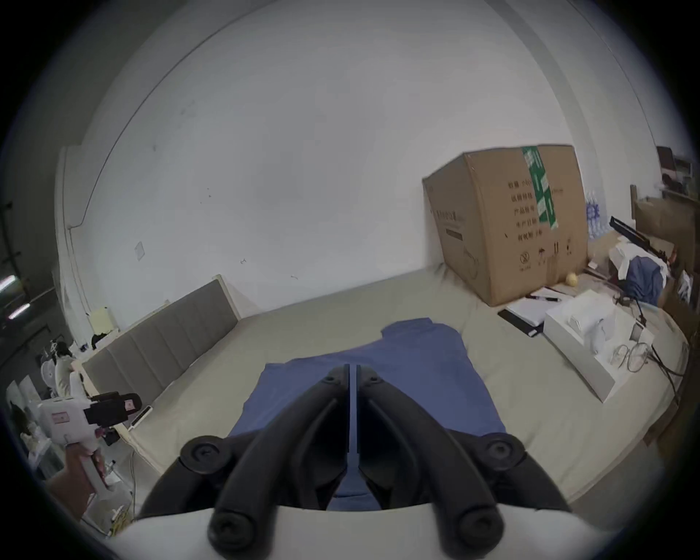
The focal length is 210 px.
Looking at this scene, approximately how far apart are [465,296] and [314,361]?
604mm

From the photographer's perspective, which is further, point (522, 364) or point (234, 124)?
point (234, 124)

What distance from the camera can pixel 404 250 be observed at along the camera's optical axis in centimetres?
117.0

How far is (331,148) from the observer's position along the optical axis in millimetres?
1028

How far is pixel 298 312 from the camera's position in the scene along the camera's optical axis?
1.17 metres

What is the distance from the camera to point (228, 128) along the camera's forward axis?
1.02 meters

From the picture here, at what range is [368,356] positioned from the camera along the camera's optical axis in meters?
0.59

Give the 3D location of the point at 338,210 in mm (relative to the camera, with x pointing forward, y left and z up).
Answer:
(1146, 62, 399)

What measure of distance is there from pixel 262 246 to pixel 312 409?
1355 mm

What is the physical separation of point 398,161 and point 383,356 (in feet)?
3.27

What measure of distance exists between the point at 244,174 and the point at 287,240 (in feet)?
1.77

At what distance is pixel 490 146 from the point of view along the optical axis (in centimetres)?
87.1

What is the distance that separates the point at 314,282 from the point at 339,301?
0.27m

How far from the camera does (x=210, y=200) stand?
1.21 meters

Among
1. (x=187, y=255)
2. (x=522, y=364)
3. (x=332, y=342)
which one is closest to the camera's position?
(x=522, y=364)

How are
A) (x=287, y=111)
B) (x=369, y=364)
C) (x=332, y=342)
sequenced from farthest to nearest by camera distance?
(x=287, y=111)
(x=332, y=342)
(x=369, y=364)

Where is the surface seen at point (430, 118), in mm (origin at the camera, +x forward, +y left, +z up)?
(883, -455, 916)

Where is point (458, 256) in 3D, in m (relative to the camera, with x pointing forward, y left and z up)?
(0.856, -0.492, 0.110)

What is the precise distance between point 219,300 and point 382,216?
4.067ft

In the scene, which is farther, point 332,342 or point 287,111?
point 287,111

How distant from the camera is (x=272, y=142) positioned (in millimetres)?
1041

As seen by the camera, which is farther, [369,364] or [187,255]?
[187,255]

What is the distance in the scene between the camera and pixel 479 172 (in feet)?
1.53
